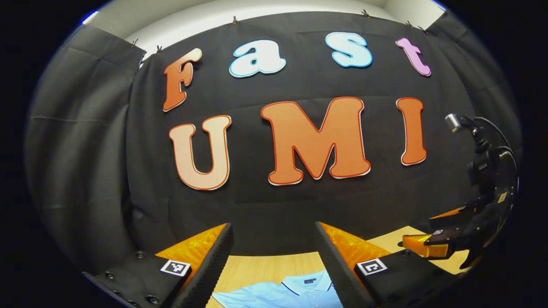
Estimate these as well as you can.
### Is pixel 393,153 in front of pixel 200,211, as seen from the camera? Answer in JSON.
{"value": true}

### How far do you reckon pixel 393,153 is from pixel 258,239? I need it in mm. Answer in JSON.
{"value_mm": 657}

### Depth of pixel 258,239 from the viewer? I need it in mm. Answer in JSON.
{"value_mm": 599}

### Depth of pixel 196,109 from the viewer? I need it in mm. Answer in JSON.
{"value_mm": 636}

### How far away does pixel 275,89 sit from the point where this was shot? I need it in mm. Answer in JSON.
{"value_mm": 591}

### Is distance camera to pixel 395,237 smaller than 1000 mm? Answer in JSON.
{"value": true}

### Compute the norm of the vector from pixel 196,109 to pixel 200,211. I need it in mm. Answer in JSON.
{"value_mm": 488}

### How far does pixel 249,105 lie from the point of view of this shot? I need it in mm. Answer in JSON.
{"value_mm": 595}

